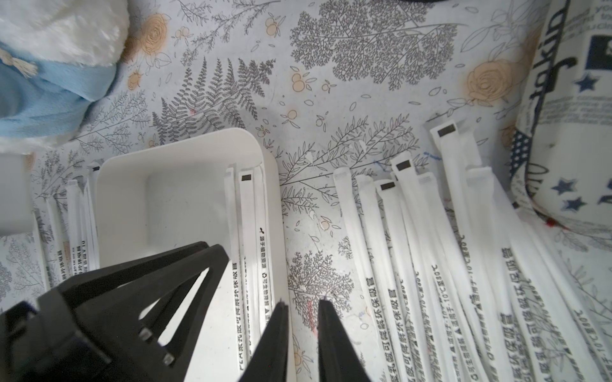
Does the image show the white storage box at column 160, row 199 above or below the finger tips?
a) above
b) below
a)
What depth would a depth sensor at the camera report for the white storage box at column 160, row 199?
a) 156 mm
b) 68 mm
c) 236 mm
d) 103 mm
c)
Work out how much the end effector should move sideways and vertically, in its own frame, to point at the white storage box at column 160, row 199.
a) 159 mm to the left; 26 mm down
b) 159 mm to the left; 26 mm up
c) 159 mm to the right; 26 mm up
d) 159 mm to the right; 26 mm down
a)
